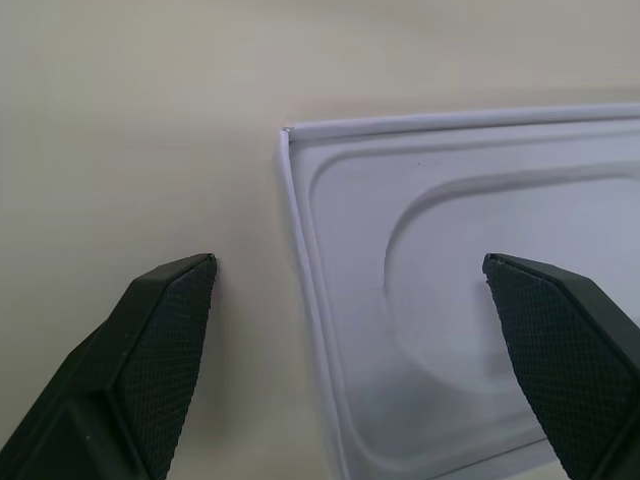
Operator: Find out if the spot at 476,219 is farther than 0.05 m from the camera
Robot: yes
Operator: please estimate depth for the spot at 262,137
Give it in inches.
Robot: 4.2 in from the camera.
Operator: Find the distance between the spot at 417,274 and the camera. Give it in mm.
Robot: Somewhere near 104 mm.
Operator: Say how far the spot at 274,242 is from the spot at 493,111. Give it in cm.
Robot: That's roughly 7.6 cm.
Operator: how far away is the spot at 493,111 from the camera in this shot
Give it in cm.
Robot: Close to 11.8 cm.
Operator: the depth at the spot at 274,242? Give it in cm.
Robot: Roughly 10.0 cm.
